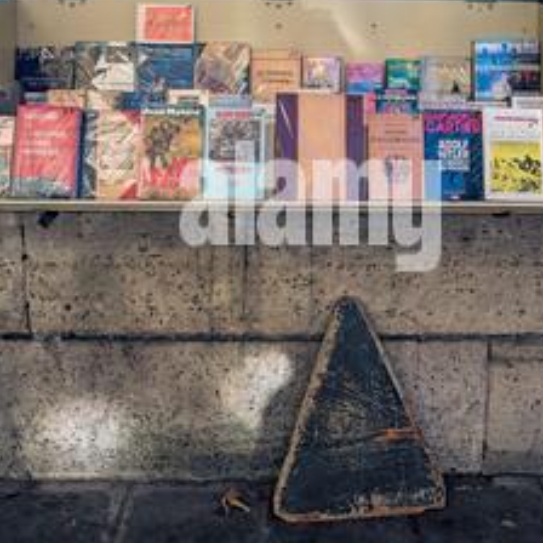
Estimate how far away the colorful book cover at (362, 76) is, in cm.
287.9
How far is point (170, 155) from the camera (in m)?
2.297
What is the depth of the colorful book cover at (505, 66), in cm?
285.2
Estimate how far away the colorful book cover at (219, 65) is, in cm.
287.1
